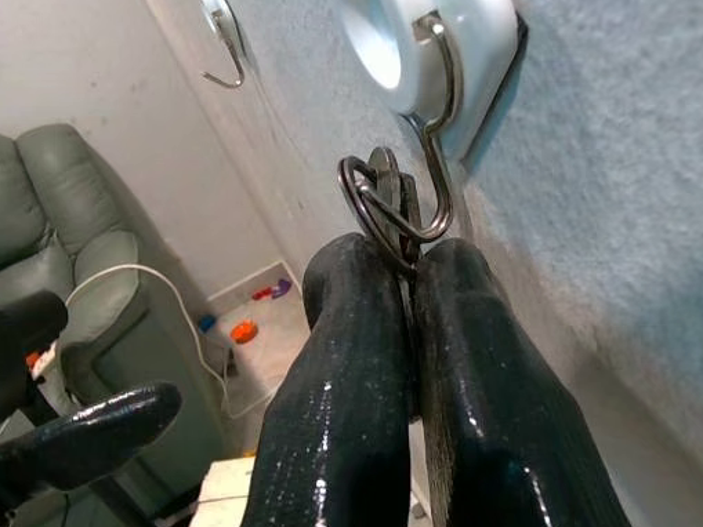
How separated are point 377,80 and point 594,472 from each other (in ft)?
0.26

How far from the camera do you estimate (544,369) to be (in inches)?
2.82

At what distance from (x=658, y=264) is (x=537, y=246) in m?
0.03

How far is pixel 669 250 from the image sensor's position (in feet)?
0.24

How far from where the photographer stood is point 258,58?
315mm

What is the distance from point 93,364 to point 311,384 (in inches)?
41.14

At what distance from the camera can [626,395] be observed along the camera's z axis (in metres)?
0.10

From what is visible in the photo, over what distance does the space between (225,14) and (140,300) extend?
779 millimetres

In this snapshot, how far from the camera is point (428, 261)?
97mm

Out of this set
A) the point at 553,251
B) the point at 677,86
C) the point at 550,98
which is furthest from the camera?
the point at 553,251

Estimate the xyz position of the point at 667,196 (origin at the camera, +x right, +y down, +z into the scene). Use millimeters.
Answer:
(41, -9, 70)

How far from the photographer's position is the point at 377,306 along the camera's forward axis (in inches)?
3.09

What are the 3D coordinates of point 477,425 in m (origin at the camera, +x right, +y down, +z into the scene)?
(0.014, 0.018, 0.060)

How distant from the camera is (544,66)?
0.259 ft

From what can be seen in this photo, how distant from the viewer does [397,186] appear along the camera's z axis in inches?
4.59

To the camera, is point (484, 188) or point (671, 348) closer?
point (671, 348)

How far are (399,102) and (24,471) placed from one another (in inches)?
7.80

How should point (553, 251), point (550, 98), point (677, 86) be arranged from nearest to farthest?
point (677, 86) → point (550, 98) → point (553, 251)

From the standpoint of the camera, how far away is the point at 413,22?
0.09 m

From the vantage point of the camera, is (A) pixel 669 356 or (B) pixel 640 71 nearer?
(B) pixel 640 71

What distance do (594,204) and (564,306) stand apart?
0.102ft

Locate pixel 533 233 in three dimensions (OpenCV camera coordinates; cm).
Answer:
(3.5, -0.6, 10.5)
